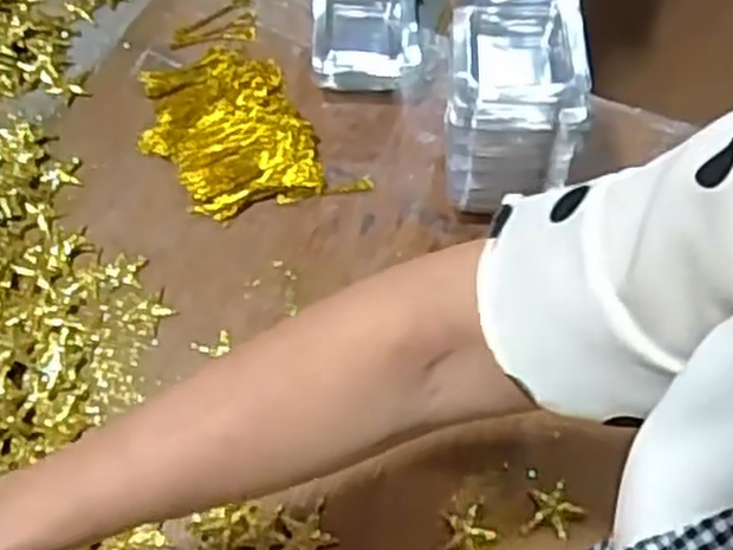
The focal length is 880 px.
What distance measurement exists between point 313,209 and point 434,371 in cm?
31.0

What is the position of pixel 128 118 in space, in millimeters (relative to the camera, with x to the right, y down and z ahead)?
(-188, -123, 675)

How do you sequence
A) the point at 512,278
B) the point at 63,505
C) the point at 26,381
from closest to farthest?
1. the point at 512,278
2. the point at 63,505
3. the point at 26,381

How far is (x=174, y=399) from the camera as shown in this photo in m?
0.372

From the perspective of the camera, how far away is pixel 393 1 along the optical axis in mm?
714

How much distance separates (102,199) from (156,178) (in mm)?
44

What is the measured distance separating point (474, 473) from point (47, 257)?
32.8cm

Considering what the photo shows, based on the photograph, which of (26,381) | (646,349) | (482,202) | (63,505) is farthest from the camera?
(482,202)

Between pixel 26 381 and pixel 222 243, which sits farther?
pixel 222 243

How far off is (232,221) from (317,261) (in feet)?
0.231

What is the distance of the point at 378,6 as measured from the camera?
71.7 centimetres

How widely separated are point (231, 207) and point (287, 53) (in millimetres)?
160

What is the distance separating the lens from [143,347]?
1.942 ft

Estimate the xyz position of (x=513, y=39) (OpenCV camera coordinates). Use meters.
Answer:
(0.097, -0.156, 0.583)

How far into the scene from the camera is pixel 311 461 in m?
0.368

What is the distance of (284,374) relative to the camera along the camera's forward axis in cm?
36.0

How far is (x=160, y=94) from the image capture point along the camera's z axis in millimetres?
691

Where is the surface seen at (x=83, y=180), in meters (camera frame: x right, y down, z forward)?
(-0.215, -0.072, 0.646)

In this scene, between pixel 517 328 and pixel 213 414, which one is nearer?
pixel 517 328

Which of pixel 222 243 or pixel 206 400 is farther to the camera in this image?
pixel 222 243

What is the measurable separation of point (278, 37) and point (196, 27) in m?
0.071

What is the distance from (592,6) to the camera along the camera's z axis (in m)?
1.242

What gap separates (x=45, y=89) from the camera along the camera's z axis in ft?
2.229
